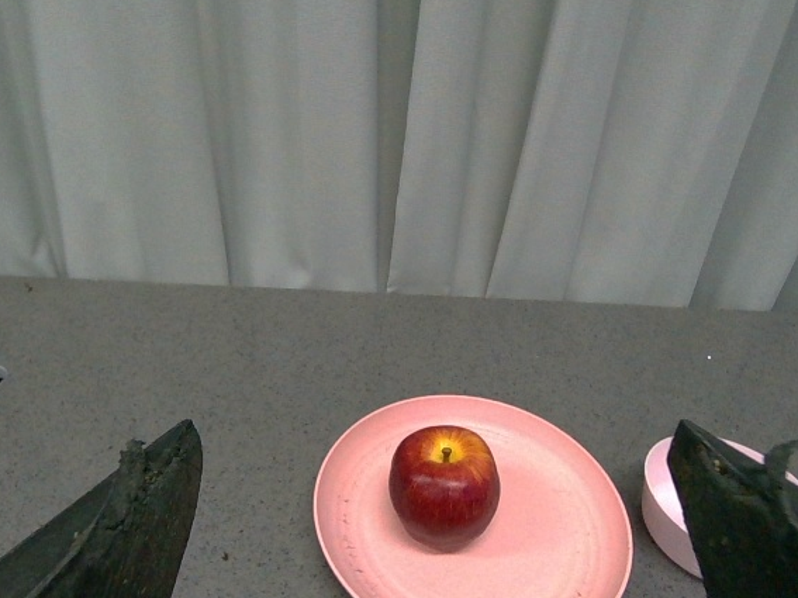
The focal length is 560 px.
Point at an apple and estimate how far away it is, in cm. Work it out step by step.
Position in the image: (442, 479)
Endpoints: (429, 426), (460, 548)
Size in pixels = sqrt((460 - 429)^2 + (548 - 426)^2) = 126 px
True size ≈ 8.5 cm
Distance from the camera = focal length * true size / size in pixels = 560 * 8.5 / 126 = 37.8 cm
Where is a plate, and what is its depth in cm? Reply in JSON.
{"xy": [517, 595], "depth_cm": 37.5}
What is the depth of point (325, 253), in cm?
69.3
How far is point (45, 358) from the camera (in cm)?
57.7
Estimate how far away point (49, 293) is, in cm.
68.2
